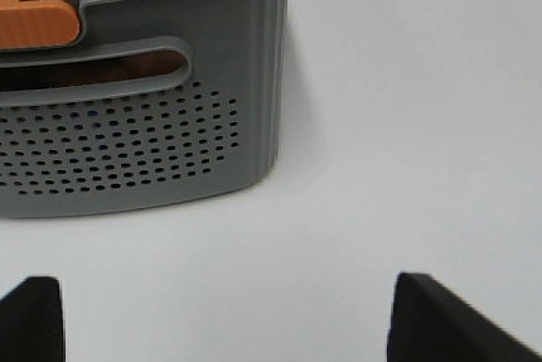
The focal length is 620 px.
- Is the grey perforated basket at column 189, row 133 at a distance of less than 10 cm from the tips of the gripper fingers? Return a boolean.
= False
